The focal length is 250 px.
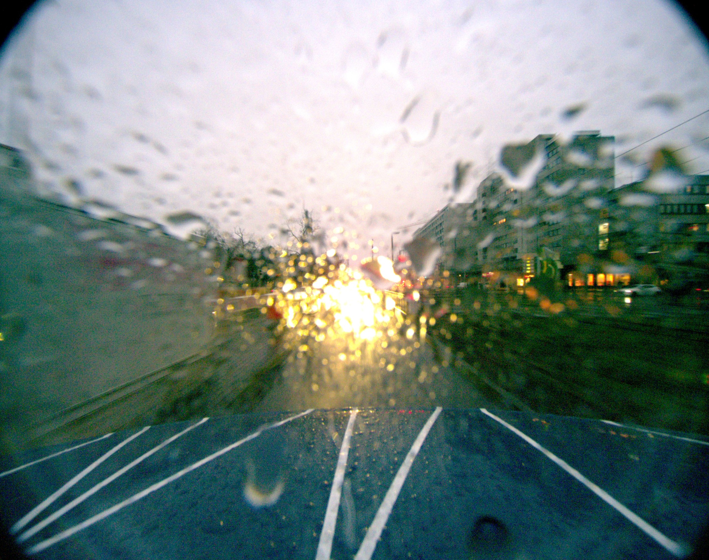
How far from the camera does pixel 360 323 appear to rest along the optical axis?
1070cm

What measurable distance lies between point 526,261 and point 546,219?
2926 cm

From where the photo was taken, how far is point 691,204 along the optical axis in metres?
45.6

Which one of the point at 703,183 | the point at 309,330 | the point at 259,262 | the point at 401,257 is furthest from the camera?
the point at 703,183

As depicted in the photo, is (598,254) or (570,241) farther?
(570,241)

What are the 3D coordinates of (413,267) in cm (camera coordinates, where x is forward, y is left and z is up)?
(7684, -1782, 485)

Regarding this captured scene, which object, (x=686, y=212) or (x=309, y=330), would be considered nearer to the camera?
(x=309, y=330)

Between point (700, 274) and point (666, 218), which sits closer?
point (700, 274)

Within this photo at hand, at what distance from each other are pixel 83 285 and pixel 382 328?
12.3 metres

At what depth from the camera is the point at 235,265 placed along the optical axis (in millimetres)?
5488

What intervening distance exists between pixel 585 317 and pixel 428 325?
28.4 feet

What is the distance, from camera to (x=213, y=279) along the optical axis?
5.21 metres

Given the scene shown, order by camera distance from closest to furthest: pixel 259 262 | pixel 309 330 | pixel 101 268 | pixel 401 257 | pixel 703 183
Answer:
pixel 259 262, pixel 309 330, pixel 401 257, pixel 101 268, pixel 703 183

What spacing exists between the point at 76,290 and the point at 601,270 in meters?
66.9

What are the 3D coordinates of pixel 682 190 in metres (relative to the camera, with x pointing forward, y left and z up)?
(46.05, -60.34, 17.00)

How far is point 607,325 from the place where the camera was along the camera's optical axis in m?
9.76

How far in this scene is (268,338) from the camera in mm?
7130

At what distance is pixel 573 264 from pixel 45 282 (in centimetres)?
5664

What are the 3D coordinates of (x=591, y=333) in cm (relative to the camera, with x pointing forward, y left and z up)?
(828, -784, -167)

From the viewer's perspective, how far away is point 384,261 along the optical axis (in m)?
36.9

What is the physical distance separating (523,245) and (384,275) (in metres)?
62.5

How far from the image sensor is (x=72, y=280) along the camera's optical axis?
9833mm

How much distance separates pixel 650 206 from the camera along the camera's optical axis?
46.8 meters
